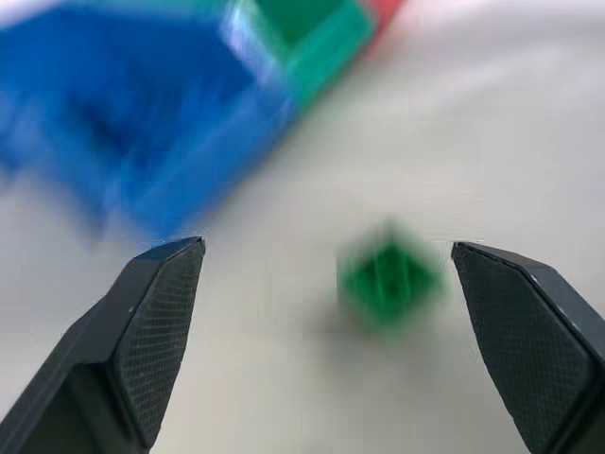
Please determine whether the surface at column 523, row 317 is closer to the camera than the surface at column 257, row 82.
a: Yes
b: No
a: Yes
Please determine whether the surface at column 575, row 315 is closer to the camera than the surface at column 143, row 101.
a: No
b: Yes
b: Yes
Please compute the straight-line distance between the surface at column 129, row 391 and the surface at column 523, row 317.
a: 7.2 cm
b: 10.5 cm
a: 7.2 cm
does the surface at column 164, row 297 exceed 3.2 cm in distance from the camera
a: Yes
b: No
a: Yes
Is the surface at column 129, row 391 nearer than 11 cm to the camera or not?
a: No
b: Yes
b: Yes
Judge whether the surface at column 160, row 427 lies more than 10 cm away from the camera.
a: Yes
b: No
b: No
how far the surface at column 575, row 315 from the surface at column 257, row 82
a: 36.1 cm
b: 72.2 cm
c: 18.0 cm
c: 18.0 cm
